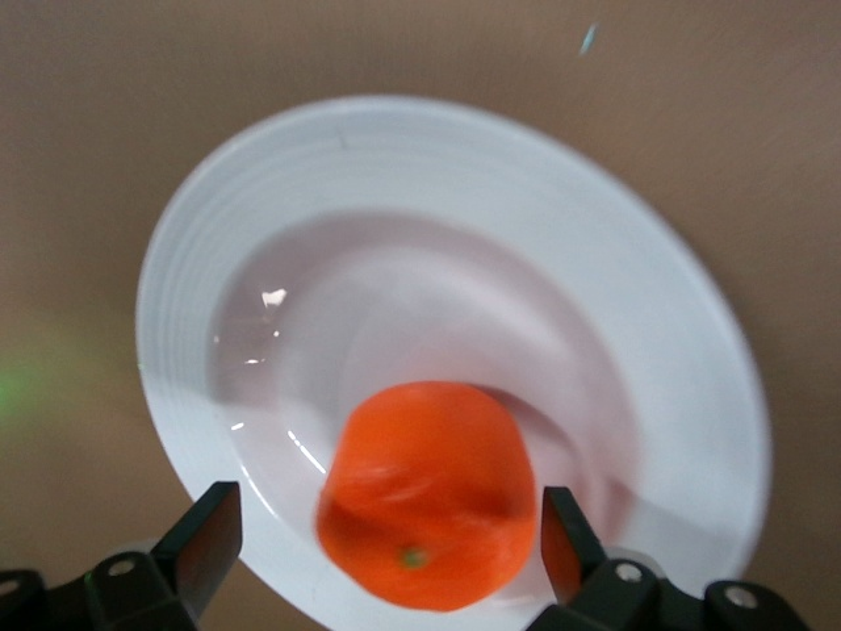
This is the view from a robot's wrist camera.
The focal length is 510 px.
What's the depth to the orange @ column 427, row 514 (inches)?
It's 5.5 inches away.
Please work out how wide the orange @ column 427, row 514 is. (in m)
Maybe 0.064 meters.
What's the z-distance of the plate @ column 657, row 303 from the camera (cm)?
I'd estimate 13.0 centimeters.
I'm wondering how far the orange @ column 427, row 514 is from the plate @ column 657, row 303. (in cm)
They're about 8.3 centimeters apart.
